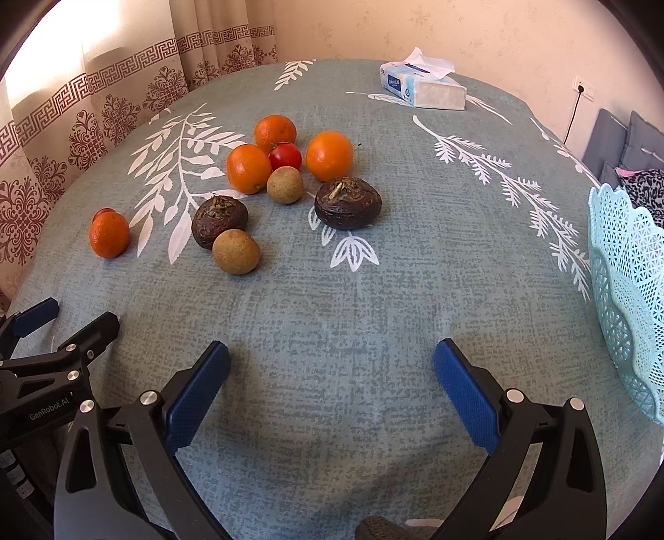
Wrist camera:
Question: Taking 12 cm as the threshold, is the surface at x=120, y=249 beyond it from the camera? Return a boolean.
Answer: True

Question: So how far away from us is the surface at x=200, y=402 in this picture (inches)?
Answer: Approximately 3.0 in.

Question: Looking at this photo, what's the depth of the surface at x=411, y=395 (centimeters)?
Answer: Approximately 9.6 cm.

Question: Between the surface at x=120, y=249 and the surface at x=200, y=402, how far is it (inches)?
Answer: Approximately 6.1 in.

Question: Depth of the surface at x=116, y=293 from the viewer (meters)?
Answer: Approximately 0.133 m.

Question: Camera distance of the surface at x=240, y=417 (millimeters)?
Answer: Approximately 93 mm.

